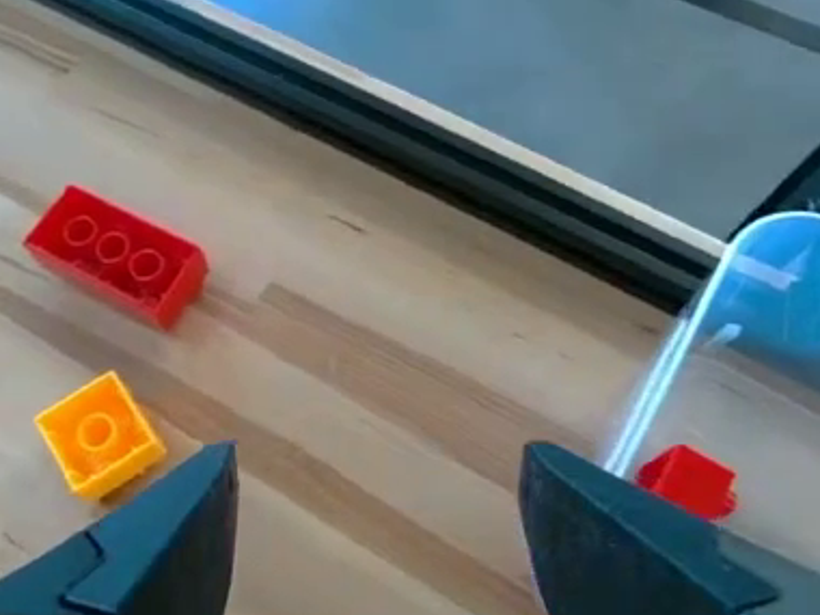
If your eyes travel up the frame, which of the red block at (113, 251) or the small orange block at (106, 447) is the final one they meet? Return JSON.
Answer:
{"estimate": "the red block"}
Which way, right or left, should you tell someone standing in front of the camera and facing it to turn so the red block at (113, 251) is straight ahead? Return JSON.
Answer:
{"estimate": "right"}
